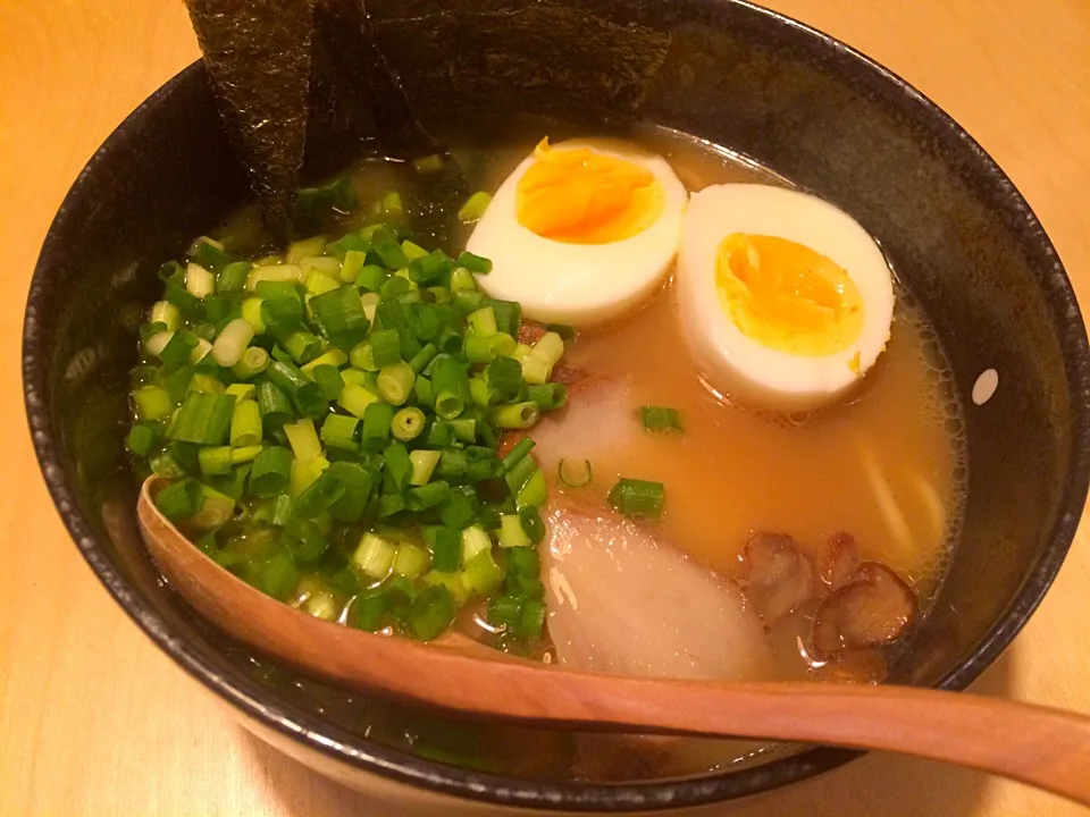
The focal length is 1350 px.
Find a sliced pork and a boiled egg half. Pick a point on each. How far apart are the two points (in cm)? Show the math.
Sliced pork: pixel (644, 604), depth ≈ 23.8 cm
Boiled egg half: pixel (780, 295), depth ≈ 26.9 cm
Offset across the image ≈ 6.4 cm
Depth offset = 26.9 − 23.8 = 3.1 cm
Straight-line distance = √(offset across the image² + depth offset²) = √(6.4² + 3.1²) = 7.1 cm
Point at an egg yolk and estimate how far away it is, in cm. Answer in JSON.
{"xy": [787, 295], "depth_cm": 26.9}
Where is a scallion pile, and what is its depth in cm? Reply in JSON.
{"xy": [351, 428], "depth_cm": 23.8}
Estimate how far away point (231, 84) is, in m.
0.251
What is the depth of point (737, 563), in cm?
25.0
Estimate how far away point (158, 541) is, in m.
0.221
